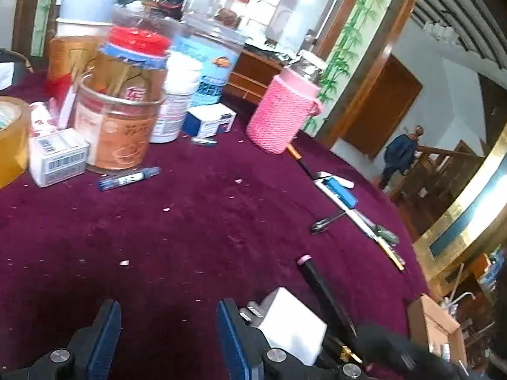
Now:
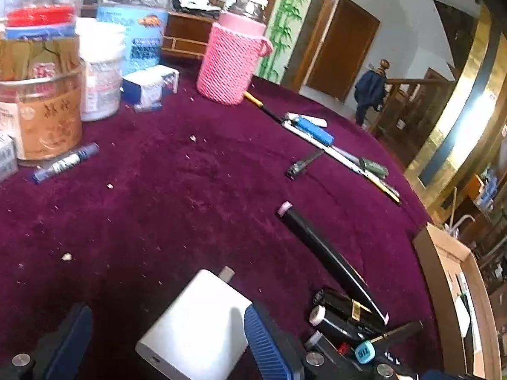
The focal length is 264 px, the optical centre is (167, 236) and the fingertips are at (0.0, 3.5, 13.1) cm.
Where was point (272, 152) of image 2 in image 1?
[301, 205]
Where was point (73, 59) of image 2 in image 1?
[160, 89]
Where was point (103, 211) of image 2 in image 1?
[159, 230]
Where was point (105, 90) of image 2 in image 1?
[172, 119]
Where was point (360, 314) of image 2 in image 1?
[348, 359]
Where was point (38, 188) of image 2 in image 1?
[102, 195]
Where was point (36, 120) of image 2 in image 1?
[116, 135]
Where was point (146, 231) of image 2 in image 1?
[191, 255]
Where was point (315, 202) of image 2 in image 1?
[328, 258]
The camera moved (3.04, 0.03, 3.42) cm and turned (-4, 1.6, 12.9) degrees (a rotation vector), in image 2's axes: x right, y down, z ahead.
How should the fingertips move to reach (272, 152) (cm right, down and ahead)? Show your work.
Match in image 1: (301, 205)
Lens distortion: too large to triangulate
Depth by eye ≈ 29.6 cm
Right of the camera ≈ 13.1 cm
Down from the camera ≈ -10.5 cm
Offset = (right, down, depth) − fingertips = (13.1, -10.5, 29.6) − (0.0, 3.5, 13.1) = (13.1, -14.0, 16.5) cm
Between the fingers? no
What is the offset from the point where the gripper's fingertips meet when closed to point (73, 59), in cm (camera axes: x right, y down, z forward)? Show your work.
Match in image 1: (160, 89)
Lens distortion: too large to triangulate
Depth by eye ≈ 16.4 cm
Right of the camera ≈ -7.4 cm
Down from the camera ≈ -14.0 cm
Offset = (right, down, depth) − fingertips = (-7.4, -14.0, 16.4) − (0.0, 3.5, 13.1) = (-7.4, -17.5, 3.3) cm
Between the fingers? no
